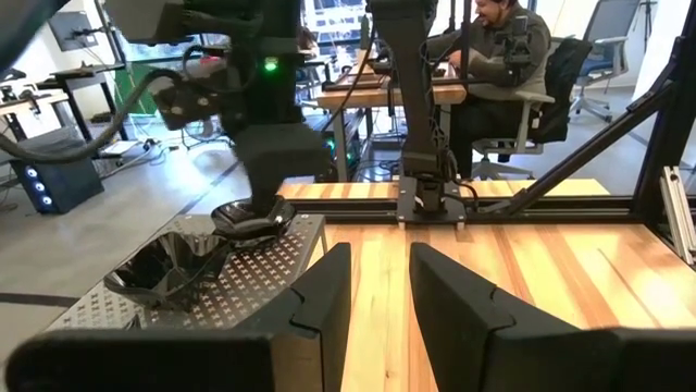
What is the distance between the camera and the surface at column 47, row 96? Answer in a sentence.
The camera sees the surface at column 47, row 96 at a depth of 307 cm.
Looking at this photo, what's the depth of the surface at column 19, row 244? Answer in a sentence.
From the lens, the surface at column 19, row 244 is about 234 cm away.
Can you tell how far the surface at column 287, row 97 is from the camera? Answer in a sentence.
The surface at column 287, row 97 sits 30 cm from the camera.
